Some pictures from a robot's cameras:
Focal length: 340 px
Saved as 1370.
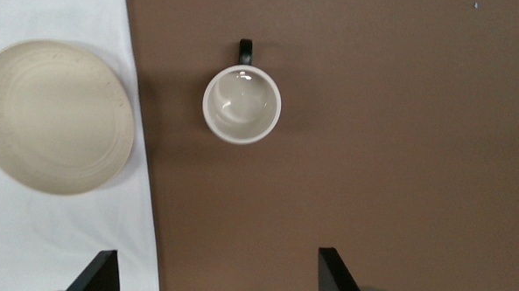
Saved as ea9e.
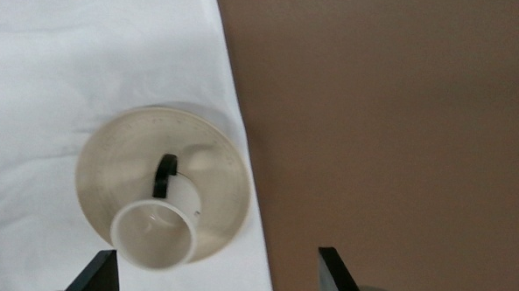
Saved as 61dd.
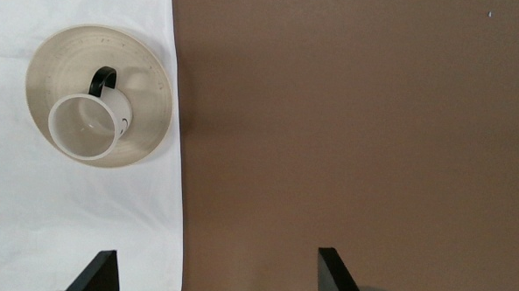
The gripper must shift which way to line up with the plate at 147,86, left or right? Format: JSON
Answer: {"result": "left"}
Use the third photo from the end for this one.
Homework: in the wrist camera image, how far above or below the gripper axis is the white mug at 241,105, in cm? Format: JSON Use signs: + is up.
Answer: {"up_cm": 5.9}
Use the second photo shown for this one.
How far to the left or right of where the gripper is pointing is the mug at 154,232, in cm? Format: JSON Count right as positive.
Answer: {"right_cm": -10.5}
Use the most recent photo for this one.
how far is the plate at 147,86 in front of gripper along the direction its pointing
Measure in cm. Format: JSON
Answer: {"result_cm": 38.6}
